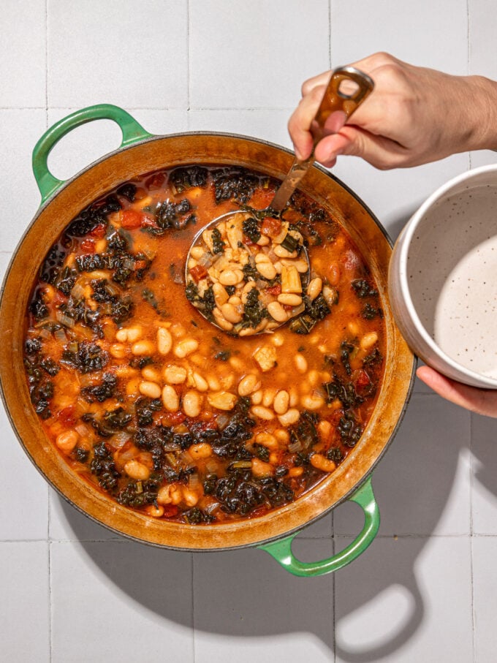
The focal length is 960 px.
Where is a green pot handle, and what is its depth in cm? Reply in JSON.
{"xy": [71, 124], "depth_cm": 69.1}
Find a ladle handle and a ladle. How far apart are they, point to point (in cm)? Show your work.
Ladle handle: pixel (327, 122), depth ≈ 60.8 cm
Ladle: pixel (321, 126), depth ≈ 60.5 cm
Gap in the image plane ≈ 0.5 cm
Depth gap = 60.8 - 60.5 = 0.3 cm
Straight-line distance = sqrt(gap in the image plane^2 + depth gap^2) = sqrt(0.5^2 + 0.3^2) = 0.6 cm
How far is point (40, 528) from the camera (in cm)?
80.1
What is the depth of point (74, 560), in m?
0.80
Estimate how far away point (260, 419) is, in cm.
75.5
